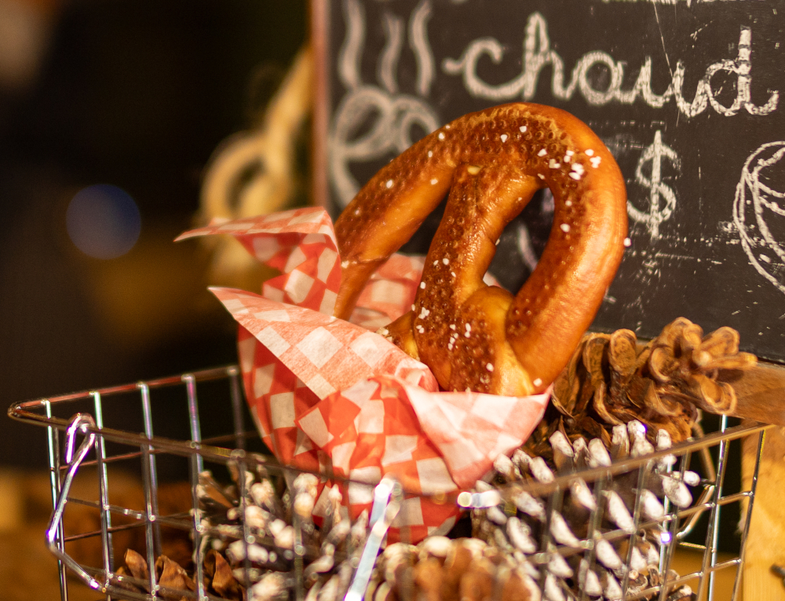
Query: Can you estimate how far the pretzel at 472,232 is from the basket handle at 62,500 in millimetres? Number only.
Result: 228
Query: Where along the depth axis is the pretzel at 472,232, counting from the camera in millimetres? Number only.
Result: 496
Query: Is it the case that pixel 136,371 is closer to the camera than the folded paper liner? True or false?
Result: false
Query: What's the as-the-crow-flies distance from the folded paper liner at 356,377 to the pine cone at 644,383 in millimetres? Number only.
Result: 133
